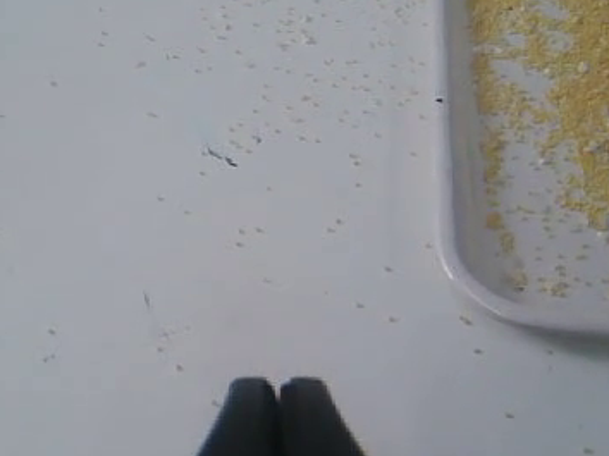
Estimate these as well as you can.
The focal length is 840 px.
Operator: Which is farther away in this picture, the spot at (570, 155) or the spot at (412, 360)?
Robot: spot at (570, 155)
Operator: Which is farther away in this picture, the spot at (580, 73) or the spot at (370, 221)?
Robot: spot at (580, 73)
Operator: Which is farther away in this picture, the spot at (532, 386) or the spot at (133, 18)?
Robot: spot at (133, 18)
